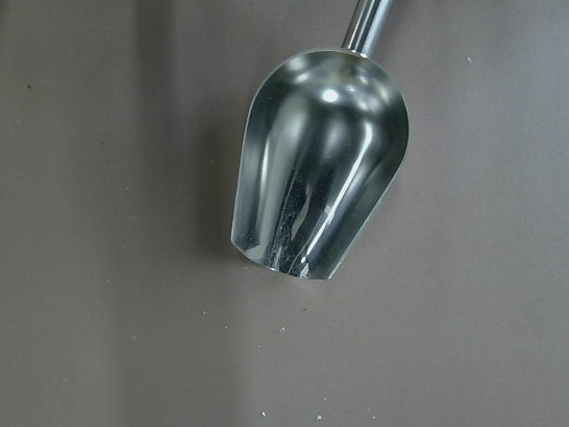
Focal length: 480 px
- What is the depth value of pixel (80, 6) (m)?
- 0.330 m.
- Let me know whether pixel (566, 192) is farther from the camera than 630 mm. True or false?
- False.
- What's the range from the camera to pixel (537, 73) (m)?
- 0.325 m.
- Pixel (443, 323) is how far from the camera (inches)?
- 13.2 in.
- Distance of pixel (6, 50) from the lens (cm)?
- 33.1 cm.
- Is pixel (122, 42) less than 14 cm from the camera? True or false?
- False.
